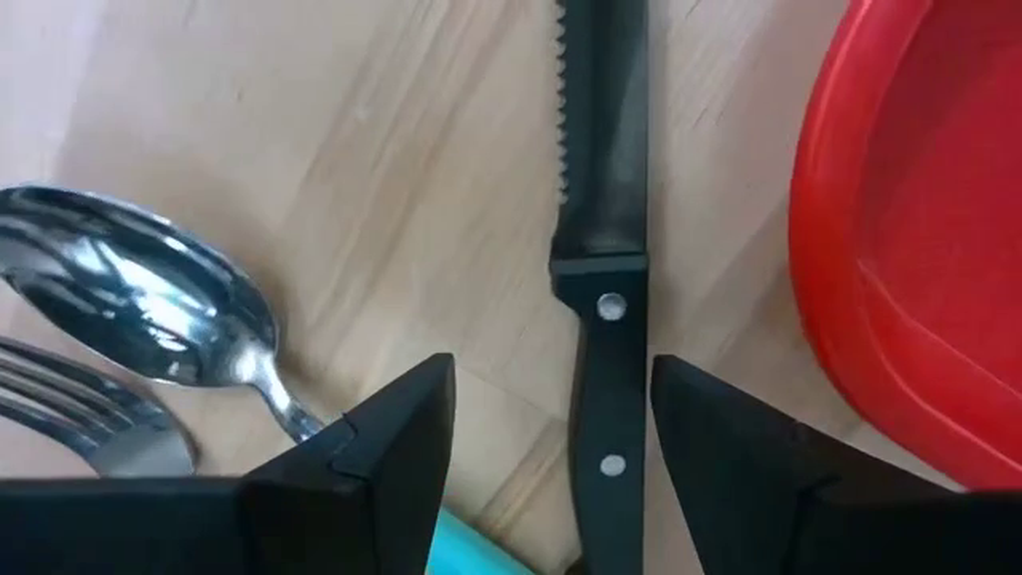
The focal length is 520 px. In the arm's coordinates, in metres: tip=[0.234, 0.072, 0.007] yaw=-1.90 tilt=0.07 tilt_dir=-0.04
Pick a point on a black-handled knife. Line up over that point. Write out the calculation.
Black-handled knife: at (610, 401)
Where the gripper would land: (559, 360)
Gap right in the image ≈ 0.011 m
Gap up in the image ≈ -0.007 m
Image right, in the arm's axes = (cos(yaw), sin(yaw)) = (cos(-1.90), sin(-1.90)) = (-0.323, -0.946)
Image up, in the arm's axes = (-sin(yaw), cos(yaw)) = (0.946, -0.323)
Move = gap right × image right + gap up × image up = 0.011 × (-0.323, -0.946) + (-0.007) × (0.946, -0.323) = (-0.010, -0.008) m
Target = tip + move = (0.234, 0.072) + (-0.010, -0.008) = (0.224, 0.064) m
Distance to move = √((-0.010)² + (-0.008)²) = 0.013 m
Lined up already (within 0.02 m)? 0.013 < 0.02, so yes
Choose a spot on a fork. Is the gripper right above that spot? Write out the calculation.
Fork: at (64, 419)
Where the gripper would land: (559, 360)
Gap right in the image ≈ -0.116 m
Gap up in the image ≈ -0.013 m
Image right, in the arm's axes = (cos(yaw), sin(yaw)) = (cos(-1.90), sin(-1.90)) = (-0.323, -0.946)
Image up, in the arm's axes = (-sin(yaw), cos(yaw)) = (0.946, -0.323)
Move = gap right × image right + gap up × image up = -0.116 × (-0.323, -0.946) + (-0.013) × (0.946, -0.323) = (0.025, 0.114) m
Target = tip + move = (0.234, 0.072) + (0.025, 0.114) = (0.259, 0.186) m
Distance to move = √(0.025² + 0.114²) = 0.117 m
Lined up (within 0.02 m)? 0.117 ≥ 0.02, so no
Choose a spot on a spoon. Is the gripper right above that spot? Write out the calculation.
Spoon: at (146, 312)
Where the gripper would land: (559, 360)
Gap right in the image ≈ -0.085 m
Gap up in the image ≈ 0.016 m
Image right, in the arm's axes = (cos(yaw), sin(yaw)) = (cos(-1.90), sin(-1.90)) = (-0.323, -0.946)
Image up, in the arm's axes = (-sin(yaw), cos(yaw)) = (0.946, -0.323)
Move = gap right × image right + gap up × image up = -0.085 × (-0.323, -0.946) + 0.016 × (0.946, -0.323) = (0.043, 0.075) m
Target = tip + move = (0.234, 0.072) + (0.043, 0.075) = (0.277, 0.147) m
Distance to move = √(0.043² + 0.075²) = 0.086 m
Lined up (within 0.02 m)? 0.086 ≥ 0.02, so no
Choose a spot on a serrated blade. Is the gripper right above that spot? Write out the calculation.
Serrated blade: at (599, 128)
Where the gripper would land: (559, 360)
Gap right in the image ≈ 0.006 m
Gap up in the image ≈ 0.051 m
Image right, in the arm's axes = (cos(yaw), sin(yaw)) = (cos(-1.90), sin(-1.90)) = (-0.323, -0.946)
Image up, in the arm's axes = (-sin(yaw), cos(yaw)) = (0.946, -0.323)
Move = gap right × image right + gap up × image up = 0.006 × (-0.323, -0.946) + 0.051 × (0.946, -0.323) = (0.046, -0.022) m
Target = tip + move = (0.234, 0.072) + (0.046, -0.022) = (0.280, 0.050) m
Distance to move = √(0.046² + (-0.022)²) = 0.051 m
Lined up (within 0.02 m)? 0.051 ≥ 0.02, so no
